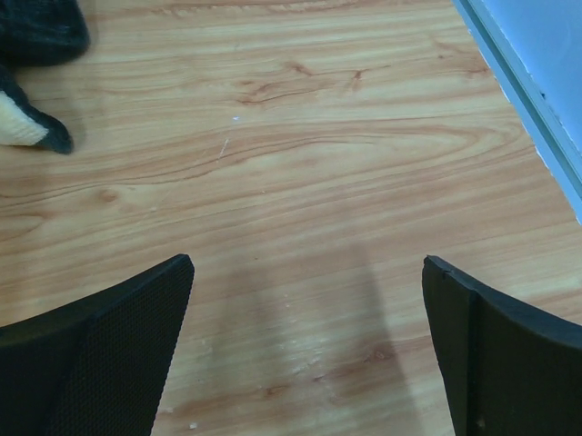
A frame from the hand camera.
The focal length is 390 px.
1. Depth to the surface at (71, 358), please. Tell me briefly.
Approximately 8.2 centimeters.
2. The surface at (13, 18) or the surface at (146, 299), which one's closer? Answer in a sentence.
The surface at (146, 299) is closer to the camera.
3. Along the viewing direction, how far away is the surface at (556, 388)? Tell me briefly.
Close to 6.1 centimeters.
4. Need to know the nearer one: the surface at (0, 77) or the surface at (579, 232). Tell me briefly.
The surface at (0, 77).
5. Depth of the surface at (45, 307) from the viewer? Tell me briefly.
Around 18.5 centimeters.
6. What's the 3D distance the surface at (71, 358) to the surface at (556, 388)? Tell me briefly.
~9.1 centimeters
